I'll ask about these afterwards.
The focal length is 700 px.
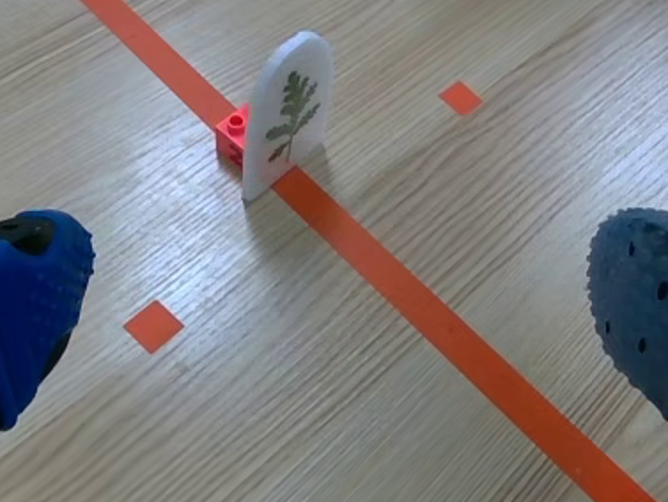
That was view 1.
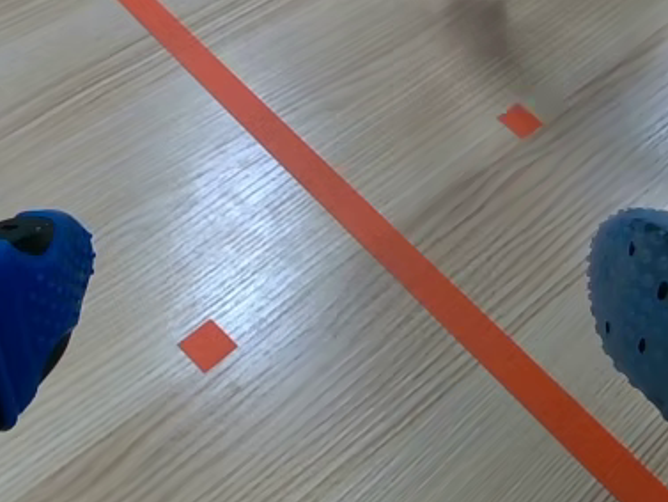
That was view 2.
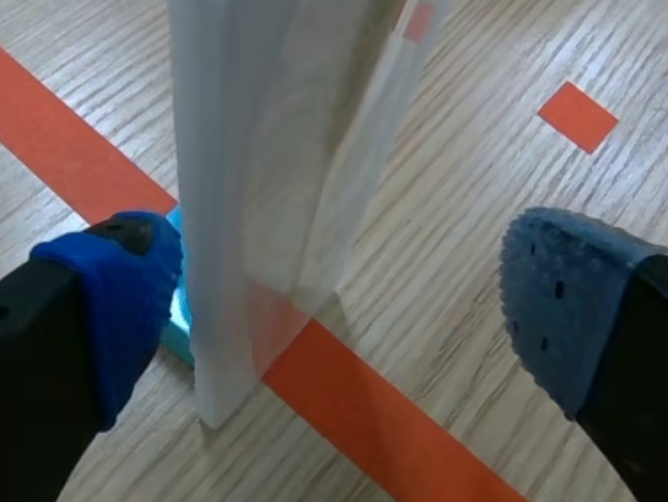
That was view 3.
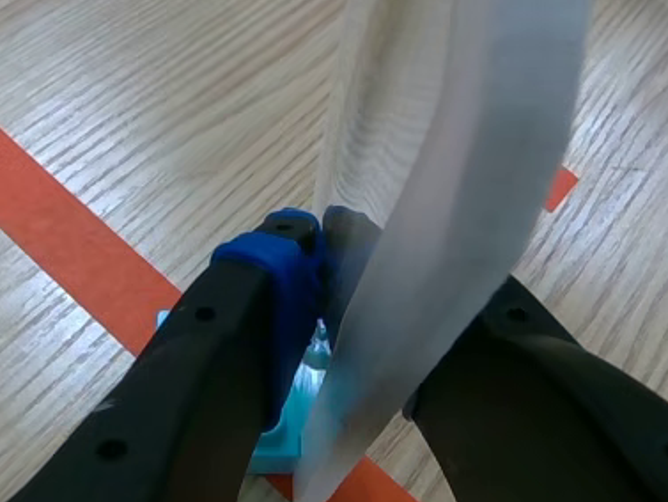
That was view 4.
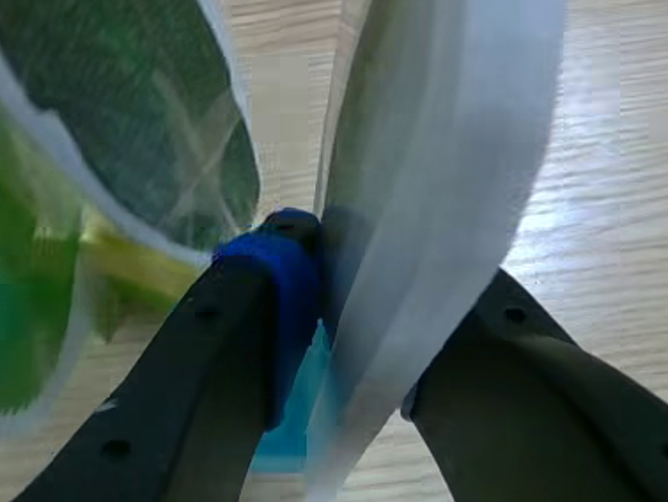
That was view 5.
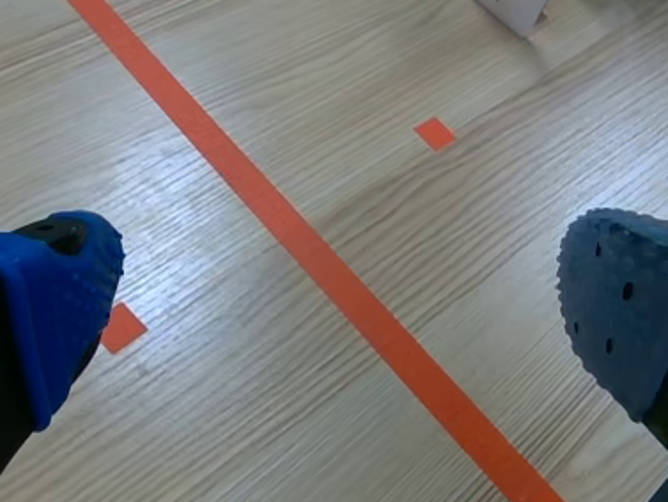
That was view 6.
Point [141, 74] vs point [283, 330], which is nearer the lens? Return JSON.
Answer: {"estimate": "point [283, 330]"}
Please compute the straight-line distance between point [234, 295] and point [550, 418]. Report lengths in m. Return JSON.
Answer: {"estimate_m": 0.161}
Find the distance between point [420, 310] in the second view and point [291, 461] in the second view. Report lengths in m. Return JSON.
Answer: {"estimate_m": 0.094}
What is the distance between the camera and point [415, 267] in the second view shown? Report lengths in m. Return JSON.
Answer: {"estimate_m": 0.350}
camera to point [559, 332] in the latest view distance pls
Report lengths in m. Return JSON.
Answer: {"estimate_m": 0.365}
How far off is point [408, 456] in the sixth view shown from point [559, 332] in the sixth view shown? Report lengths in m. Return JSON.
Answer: {"estimate_m": 0.107}
